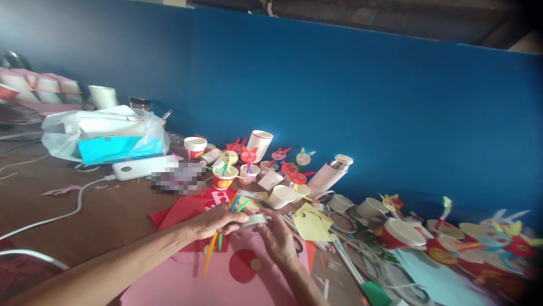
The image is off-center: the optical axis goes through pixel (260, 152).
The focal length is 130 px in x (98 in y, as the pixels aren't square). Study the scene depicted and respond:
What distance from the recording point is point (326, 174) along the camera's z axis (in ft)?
1.341

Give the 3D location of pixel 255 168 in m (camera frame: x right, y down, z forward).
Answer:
(-0.017, 0.077, 0.482)

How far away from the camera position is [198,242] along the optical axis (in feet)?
0.893

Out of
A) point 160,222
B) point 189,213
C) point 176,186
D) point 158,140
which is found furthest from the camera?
point 158,140

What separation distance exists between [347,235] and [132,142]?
2.421ft

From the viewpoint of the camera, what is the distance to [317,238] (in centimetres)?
34.1

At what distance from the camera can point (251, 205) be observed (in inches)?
15.69

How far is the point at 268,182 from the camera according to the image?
0.449m

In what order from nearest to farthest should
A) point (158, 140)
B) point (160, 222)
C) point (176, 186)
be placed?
point (160, 222) → point (176, 186) → point (158, 140)

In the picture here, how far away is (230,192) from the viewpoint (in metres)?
0.428

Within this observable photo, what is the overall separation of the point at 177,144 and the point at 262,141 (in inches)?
15.30

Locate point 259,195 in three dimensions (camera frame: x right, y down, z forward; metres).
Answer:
(-0.004, 0.178, 0.415)

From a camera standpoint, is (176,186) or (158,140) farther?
(158,140)

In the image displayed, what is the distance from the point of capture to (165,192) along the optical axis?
0.388 m

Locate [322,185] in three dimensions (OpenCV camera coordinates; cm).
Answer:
(19.9, 13.8, 42.4)

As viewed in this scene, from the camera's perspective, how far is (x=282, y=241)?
246mm

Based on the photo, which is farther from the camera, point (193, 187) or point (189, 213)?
point (193, 187)

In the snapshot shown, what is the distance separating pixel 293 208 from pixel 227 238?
233 millimetres

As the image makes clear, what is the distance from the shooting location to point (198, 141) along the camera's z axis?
48.1cm

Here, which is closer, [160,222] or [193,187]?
[160,222]

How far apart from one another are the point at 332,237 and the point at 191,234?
0.360m

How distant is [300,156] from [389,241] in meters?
0.385

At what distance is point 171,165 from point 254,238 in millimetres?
437
